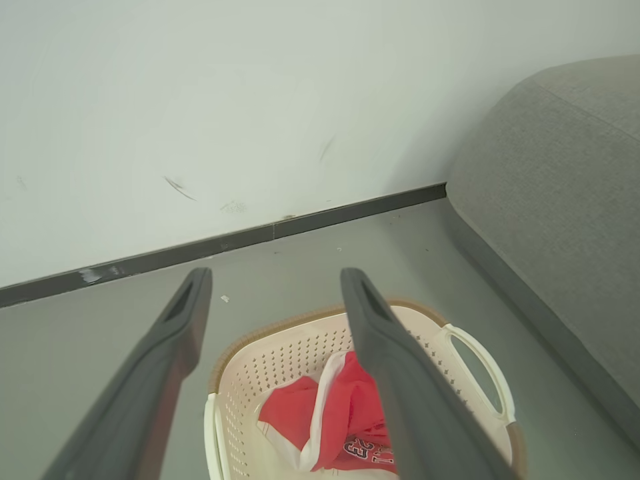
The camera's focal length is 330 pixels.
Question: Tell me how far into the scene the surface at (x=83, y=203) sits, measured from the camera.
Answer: 46 cm.

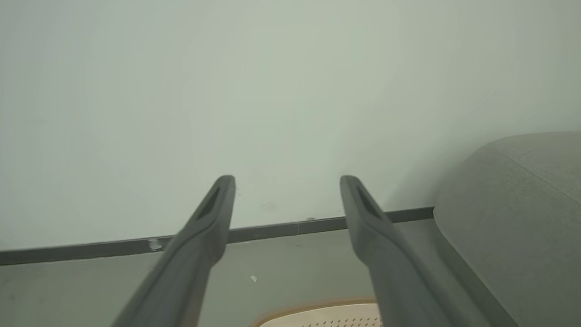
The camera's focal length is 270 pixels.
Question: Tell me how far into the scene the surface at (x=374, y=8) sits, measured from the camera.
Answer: 44 cm.

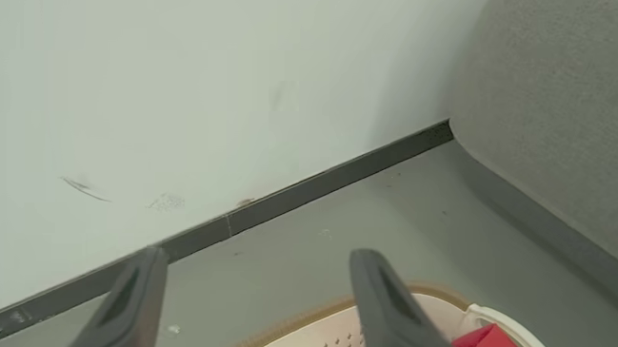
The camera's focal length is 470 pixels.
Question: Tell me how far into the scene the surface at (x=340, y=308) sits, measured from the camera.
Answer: 41 cm.

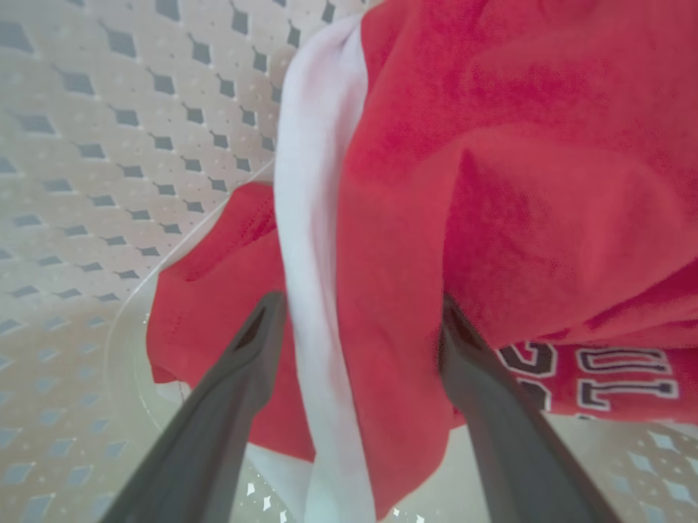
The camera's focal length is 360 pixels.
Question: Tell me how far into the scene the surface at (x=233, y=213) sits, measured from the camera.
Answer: 16 cm.

